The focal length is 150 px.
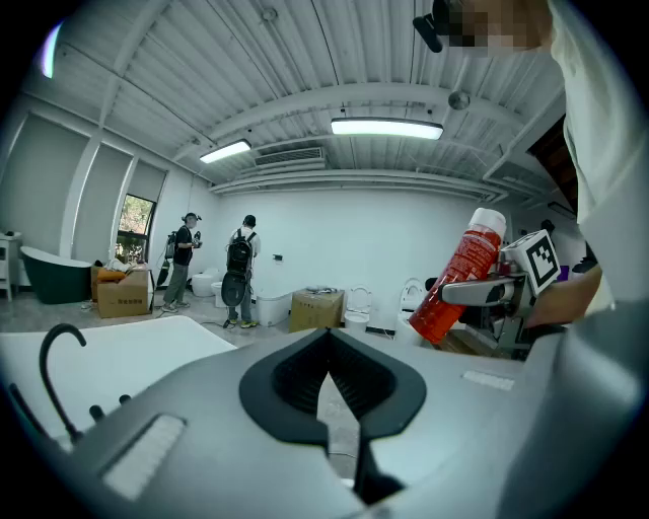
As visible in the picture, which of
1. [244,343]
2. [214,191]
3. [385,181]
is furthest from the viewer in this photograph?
[214,191]

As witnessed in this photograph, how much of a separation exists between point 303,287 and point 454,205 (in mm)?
2298

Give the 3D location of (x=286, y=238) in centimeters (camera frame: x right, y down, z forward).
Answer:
(-50.9, -31.4, 212.2)

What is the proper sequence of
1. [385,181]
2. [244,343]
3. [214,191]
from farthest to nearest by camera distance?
[214,191] → [385,181] → [244,343]

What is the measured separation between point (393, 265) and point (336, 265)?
713mm

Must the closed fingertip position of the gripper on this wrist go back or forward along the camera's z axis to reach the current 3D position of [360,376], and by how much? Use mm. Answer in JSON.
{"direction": "back", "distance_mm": 36}

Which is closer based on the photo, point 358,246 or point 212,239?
point 358,246

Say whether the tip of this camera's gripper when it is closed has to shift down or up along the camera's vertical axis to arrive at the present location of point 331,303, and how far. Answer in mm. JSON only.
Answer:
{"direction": "down", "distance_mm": 349}

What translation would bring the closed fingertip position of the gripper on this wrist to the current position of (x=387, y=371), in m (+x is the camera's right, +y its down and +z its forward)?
(0.022, -0.002, -0.051)

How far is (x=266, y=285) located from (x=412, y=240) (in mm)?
2083

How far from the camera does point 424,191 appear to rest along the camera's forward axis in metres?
1.673

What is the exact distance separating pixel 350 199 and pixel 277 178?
3.392 ft

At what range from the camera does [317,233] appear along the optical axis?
6.583ft

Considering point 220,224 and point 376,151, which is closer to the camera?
point 376,151

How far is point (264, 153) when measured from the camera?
1680 mm

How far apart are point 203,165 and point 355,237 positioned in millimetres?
2553

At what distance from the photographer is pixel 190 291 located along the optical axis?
204.7 centimetres

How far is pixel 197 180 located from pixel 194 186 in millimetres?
108

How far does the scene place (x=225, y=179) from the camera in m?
2.270

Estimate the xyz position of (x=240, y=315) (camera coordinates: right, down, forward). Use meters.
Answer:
(-1.003, 0.676, 1.699)

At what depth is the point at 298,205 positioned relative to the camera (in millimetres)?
2093

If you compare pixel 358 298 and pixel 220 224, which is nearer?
pixel 358 298

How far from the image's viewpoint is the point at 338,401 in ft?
2.696

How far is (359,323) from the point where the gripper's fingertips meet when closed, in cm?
152.4

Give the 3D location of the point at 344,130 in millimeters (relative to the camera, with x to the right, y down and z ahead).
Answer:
(182, -1093, 1046)

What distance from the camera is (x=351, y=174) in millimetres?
1658

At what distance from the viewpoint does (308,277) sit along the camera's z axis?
79.57 inches
